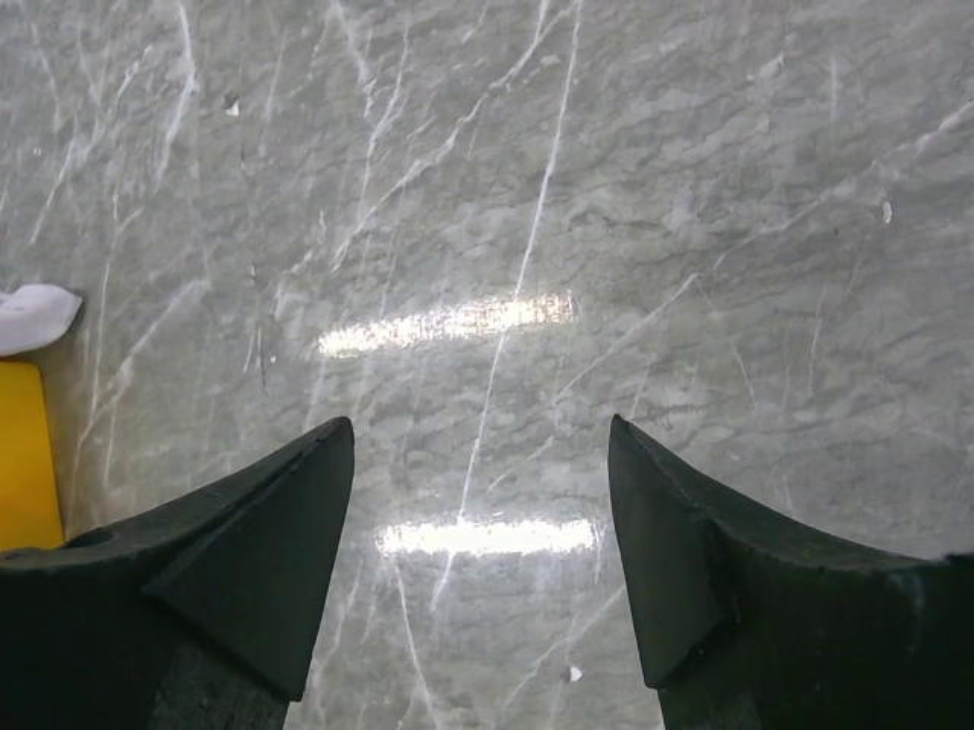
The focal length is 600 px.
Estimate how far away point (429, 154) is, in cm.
32.8
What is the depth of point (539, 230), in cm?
30.8
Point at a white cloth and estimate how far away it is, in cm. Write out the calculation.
Location: (38, 312)
Endpoints: (41, 285), (41, 345)
Size in pixels = 345 - 285 = 60 px
Actual size ≈ 4.2 cm
Distance = focal length * actual size / size in pixels = 600 * 4.2 / 60 = 42.0 cm
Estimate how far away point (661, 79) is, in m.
0.29
